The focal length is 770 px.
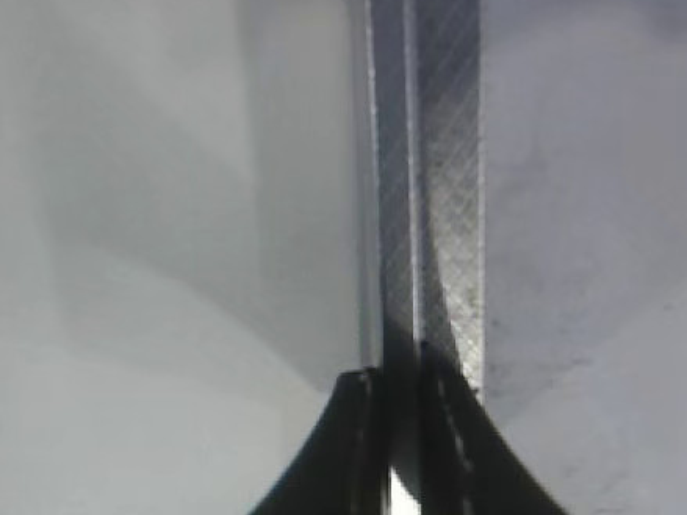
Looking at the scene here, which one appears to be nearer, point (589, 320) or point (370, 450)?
point (370, 450)

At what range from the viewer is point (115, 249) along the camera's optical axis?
116 mm

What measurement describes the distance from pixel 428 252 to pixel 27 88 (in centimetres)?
6.1

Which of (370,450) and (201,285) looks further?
(201,285)

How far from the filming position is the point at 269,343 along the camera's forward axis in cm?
12.4

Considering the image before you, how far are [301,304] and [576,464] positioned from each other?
0.058 metres

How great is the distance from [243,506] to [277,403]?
2.0 centimetres

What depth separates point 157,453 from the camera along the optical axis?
0.129 m

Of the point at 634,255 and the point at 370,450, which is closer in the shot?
the point at 370,450

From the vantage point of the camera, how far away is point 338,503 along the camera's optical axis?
0.082 meters

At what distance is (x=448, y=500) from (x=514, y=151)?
0.054 meters

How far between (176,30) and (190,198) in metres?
0.024

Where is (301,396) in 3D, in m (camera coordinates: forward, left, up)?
(0.128, 0.007, -0.023)

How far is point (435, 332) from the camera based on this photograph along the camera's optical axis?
0.400ft

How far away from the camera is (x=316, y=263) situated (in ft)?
0.394

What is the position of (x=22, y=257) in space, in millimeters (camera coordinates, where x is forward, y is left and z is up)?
(115, 46, 0)

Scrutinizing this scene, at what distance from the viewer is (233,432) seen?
0.129 metres

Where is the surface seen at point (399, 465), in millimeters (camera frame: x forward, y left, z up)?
(125, -9, -33)

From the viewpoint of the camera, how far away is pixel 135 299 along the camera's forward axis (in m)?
0.119

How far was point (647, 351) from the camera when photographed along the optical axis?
0.131 meters

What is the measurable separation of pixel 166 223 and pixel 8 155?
23mm
